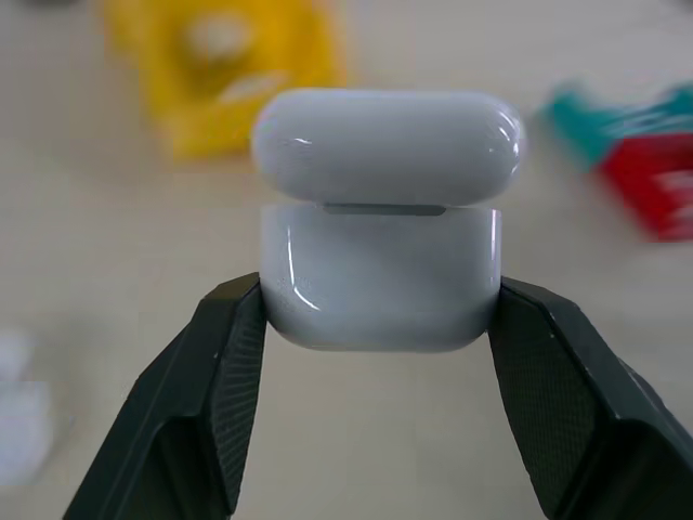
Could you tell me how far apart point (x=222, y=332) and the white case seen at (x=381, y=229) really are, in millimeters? Approx. 37 mm.
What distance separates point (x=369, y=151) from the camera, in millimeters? Approx. 76 mm.
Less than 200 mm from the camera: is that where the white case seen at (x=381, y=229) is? Yep.
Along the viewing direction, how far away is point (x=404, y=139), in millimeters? Approx. 76 mm.
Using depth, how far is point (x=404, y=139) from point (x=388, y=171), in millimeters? Approx. 6 mm.
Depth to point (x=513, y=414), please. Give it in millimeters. Approx. 80 mm.
